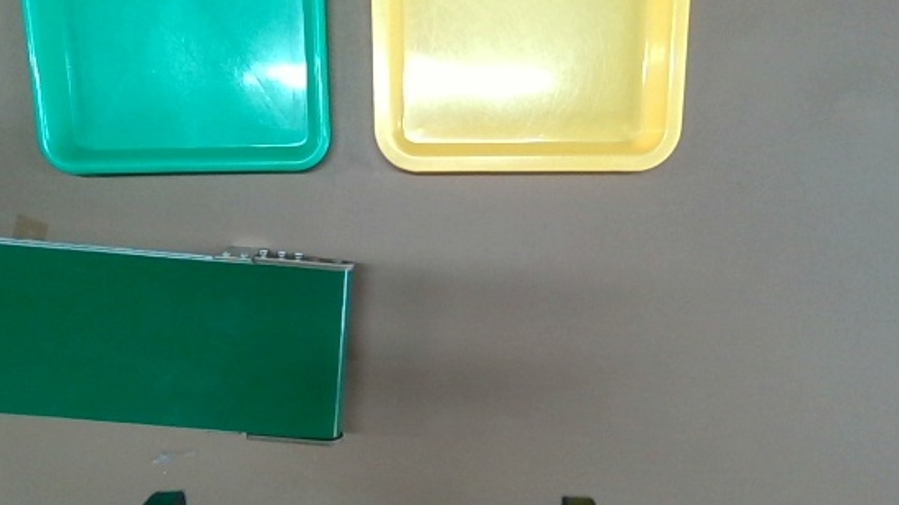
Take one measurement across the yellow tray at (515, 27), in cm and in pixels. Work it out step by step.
True size ≈ 26.3 cm
Opposite edges: (373, 27), (686, 27)
Size in pixels = 686 − 373 = 313 px
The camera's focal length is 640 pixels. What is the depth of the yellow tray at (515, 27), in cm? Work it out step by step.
Depth = focal length × true size / size in pixels = 640 × 26.3 / 313 = 53.8 cm
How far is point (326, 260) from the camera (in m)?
0.581
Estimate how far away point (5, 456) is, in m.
0.625
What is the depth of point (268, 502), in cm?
63.6
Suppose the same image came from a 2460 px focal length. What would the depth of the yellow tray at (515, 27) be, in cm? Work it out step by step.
Depth = focal length × true size / size in pixels = 2460 × 26.3 / 313 = 206.7 cm
